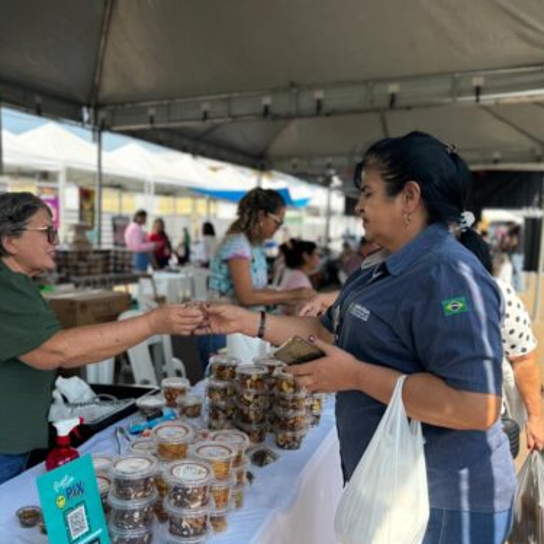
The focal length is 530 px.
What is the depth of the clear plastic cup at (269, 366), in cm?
207.5
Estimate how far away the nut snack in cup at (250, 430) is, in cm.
196.6
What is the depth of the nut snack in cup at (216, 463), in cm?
146.6
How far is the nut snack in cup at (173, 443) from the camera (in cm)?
155.5
